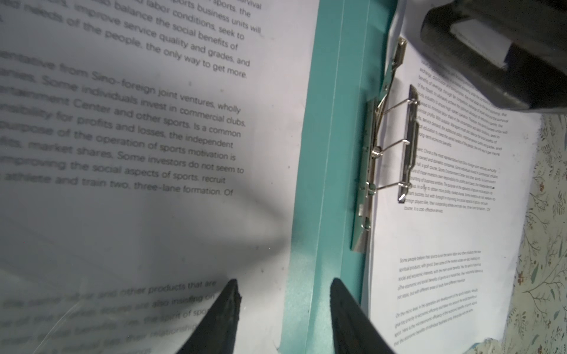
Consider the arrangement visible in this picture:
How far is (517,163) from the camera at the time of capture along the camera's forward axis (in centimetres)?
23.7

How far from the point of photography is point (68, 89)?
0.244 ft

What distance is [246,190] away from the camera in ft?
0.342

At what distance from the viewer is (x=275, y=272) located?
114mm

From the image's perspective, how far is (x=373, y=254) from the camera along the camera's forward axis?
143mm

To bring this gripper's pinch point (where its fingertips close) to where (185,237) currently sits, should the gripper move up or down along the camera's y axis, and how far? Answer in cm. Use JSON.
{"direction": "up", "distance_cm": 2.4}

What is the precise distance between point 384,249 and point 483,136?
0.538 ft

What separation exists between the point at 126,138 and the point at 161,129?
1.3 cm

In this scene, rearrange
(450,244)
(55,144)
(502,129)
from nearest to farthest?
1. (55,144)
2. (450,244)
3. (502,129)

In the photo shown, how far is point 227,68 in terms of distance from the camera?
0.098 metres

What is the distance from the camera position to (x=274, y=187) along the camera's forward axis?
0.111 meters

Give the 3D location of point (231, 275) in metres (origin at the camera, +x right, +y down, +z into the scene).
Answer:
(-0.027, 0.047, 0.103)

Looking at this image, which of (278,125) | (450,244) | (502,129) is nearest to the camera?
(278,125)

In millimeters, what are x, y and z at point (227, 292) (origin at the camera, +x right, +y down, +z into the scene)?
(-23, 45, 83)

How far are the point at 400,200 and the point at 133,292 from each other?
17.0cm

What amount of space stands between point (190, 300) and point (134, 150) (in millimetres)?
69

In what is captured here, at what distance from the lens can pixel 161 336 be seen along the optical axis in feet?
0.299

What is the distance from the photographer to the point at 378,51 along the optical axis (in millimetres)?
138

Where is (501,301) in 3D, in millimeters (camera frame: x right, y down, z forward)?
(268, 142, 244)

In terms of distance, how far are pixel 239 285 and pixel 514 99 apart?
193 mm

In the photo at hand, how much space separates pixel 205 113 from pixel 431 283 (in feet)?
0.721

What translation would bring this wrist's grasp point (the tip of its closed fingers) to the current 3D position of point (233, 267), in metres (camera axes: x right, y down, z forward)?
(-0.025, -0.007, 0.009)

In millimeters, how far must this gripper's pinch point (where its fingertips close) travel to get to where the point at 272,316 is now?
32

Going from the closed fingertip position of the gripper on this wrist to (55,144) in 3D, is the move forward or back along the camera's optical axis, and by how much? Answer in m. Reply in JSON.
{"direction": "back", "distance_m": 0.020}

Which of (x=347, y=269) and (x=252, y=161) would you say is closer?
(x=252, y=161)

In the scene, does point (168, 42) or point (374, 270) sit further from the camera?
point (374, 270)
